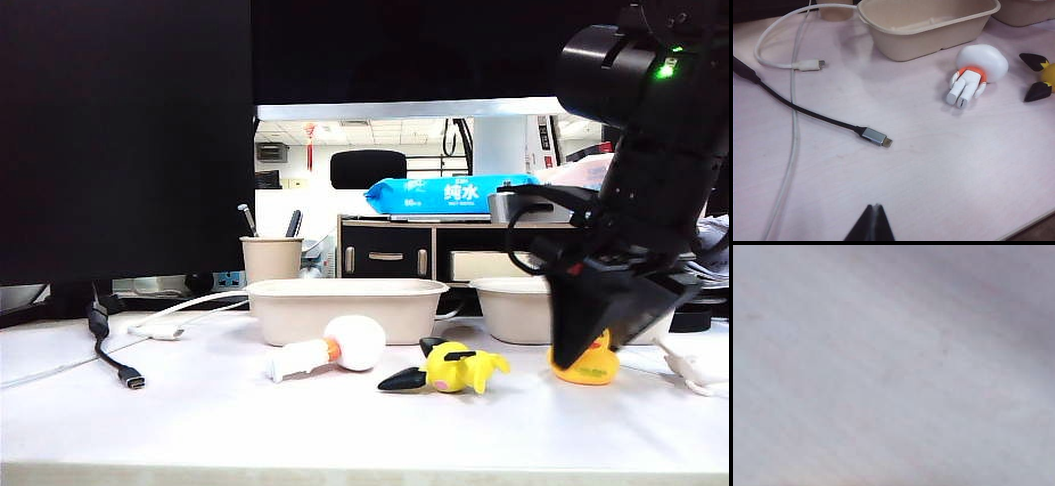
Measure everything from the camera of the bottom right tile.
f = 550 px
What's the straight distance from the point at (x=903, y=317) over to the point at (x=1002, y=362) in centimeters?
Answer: 2.3 cm.
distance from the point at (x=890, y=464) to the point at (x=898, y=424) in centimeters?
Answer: 0.8 cm.
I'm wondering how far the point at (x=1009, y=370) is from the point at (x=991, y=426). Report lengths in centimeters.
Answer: 1.2 cm.
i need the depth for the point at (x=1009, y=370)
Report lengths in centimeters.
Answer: 11.6 cm.
